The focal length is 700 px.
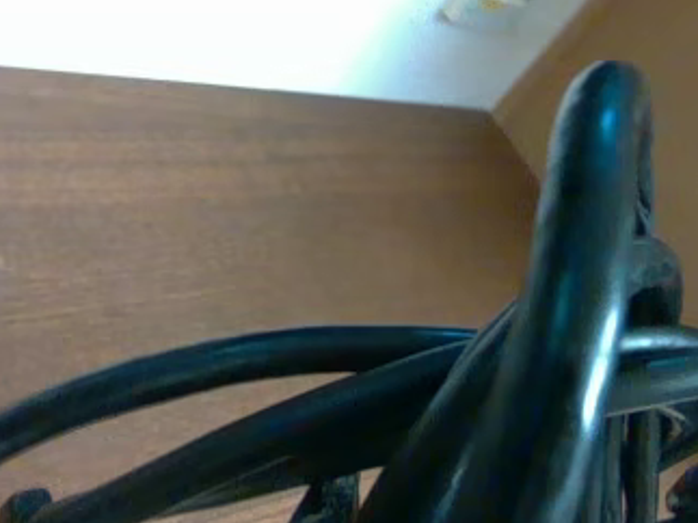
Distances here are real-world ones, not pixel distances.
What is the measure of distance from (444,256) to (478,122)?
322 mm

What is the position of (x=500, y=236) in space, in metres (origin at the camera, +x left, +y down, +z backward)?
(-0.183, -0.030, -0.831)

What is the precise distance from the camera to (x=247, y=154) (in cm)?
68.9

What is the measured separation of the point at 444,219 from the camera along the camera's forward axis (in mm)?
794

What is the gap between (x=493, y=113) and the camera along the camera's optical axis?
1029 mm

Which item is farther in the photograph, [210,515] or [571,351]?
[210,515]

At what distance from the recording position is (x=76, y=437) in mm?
445

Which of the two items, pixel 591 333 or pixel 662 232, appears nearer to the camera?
pixel 591 333

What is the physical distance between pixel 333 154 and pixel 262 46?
13.3cm

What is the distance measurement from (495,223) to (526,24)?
0.268m

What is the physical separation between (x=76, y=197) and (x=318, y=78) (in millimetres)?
336

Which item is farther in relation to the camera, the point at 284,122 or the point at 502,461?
the point at 284,122

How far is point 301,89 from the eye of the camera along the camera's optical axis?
0.796 m

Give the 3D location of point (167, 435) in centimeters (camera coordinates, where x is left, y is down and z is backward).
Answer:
(11.7, 11.3, -47.3)

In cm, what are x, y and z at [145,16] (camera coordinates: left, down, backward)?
(17.5, -21.4, -62.1)

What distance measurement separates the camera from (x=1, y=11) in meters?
0.559

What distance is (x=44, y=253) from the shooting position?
51.1cm

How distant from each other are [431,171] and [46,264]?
469 mm

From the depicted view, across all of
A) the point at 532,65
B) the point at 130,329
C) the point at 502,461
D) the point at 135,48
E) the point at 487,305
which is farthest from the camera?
the point at 532,65

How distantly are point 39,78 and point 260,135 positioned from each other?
0.668ft

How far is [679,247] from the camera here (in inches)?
33.43

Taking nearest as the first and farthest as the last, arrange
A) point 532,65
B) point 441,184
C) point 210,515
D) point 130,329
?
point 210,515, point 130,329, point 441,184, point 532,65

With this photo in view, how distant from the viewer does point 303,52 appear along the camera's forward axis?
2.461 feet
